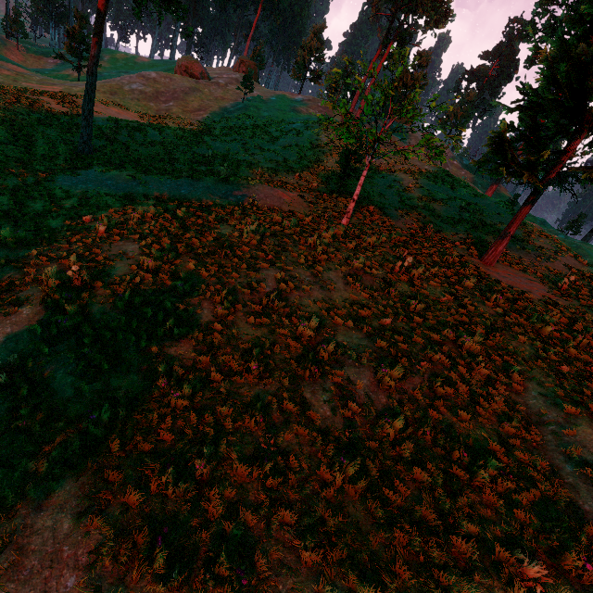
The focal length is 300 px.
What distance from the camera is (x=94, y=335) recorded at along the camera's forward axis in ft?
22.0

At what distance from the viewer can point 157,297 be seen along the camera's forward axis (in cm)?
782

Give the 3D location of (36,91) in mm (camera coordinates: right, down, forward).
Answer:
(-22298, -17608, 25438)

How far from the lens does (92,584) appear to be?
147 inches

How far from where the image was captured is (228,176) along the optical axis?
16.9 m

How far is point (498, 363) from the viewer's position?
26.3 ft

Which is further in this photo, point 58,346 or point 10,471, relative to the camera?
point 58,346

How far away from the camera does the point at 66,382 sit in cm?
608

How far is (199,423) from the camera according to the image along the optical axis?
18.4 feet

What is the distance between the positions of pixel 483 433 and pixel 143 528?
249 inches

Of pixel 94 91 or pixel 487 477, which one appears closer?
pixel 487 477

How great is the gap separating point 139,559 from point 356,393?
438cm

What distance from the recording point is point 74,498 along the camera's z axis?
4441mm

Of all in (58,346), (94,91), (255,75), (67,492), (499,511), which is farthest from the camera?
(255,75)

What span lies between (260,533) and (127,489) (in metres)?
2.08

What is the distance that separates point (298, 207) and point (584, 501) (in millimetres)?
14938

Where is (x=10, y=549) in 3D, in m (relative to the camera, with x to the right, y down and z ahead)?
(-3.85, 3.41, 3.99)

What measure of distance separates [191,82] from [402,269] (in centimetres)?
4349

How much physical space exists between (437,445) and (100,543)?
573 cm

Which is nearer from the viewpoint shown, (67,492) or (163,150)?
(67,492)

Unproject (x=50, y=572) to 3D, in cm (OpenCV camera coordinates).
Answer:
(-317, 356, 382)

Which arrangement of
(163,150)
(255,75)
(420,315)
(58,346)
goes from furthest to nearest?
(255,75)
(163,150)
(420,315)
(58,346)

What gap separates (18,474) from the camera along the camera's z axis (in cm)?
468
